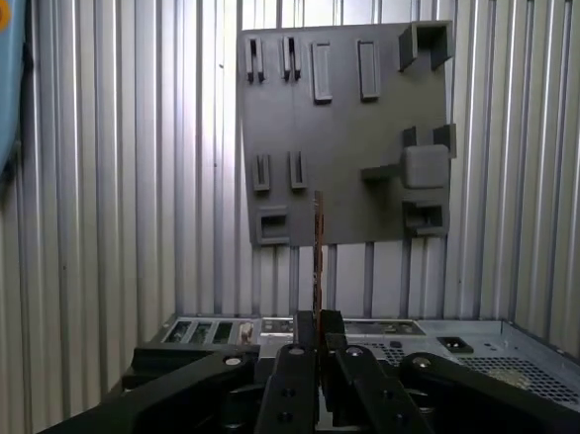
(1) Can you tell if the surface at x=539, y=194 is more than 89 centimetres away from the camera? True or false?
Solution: False
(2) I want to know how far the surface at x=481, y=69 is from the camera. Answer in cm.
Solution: 40.3 centimetres
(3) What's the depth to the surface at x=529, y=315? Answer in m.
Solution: 0.421 metres
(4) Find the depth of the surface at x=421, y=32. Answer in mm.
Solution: 365 millimetres
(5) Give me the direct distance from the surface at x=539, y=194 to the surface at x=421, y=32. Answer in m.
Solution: 0.211 metres
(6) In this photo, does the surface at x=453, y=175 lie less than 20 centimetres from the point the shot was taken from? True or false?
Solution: False
